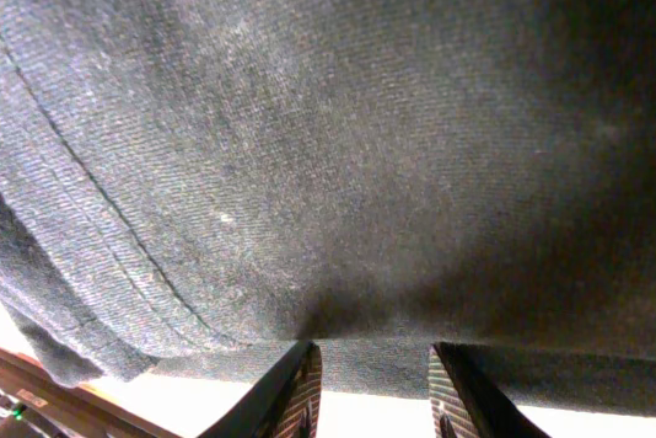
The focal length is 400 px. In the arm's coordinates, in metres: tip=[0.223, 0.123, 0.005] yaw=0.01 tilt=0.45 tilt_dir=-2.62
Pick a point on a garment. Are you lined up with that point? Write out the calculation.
Garment: pixel (417, 171)
Where the gripper would land: (383, 339)
Gap right in the picture: about 0.004 m
Gap up in the picture: about 0.046 m
Picture right, in the arm's axes = (cos(yaw), sin(yaw)) = (cos(0.01), sin(0.01)) = (1.000, 0.010)
Picture up, in the arm's axes = (-sin(yaw), cos(yaw)) = (-0.010, 1.000)
Move = gap right * picture right + gap up * picture up = 0.004 * (1.000, 0.010) + 0.046 * (-0.010, 1.000) = (0.004, 0.046) m
New position = tip + move = (0.223, 0.123) + (0.004, 0.046) = (0.227, 0.169) m
Distance to move = sqrt(0.004^2 + 0.046^2) = 0.046 m
Lined up (within 0.02 m)? 0.046 >= 0.02, so no
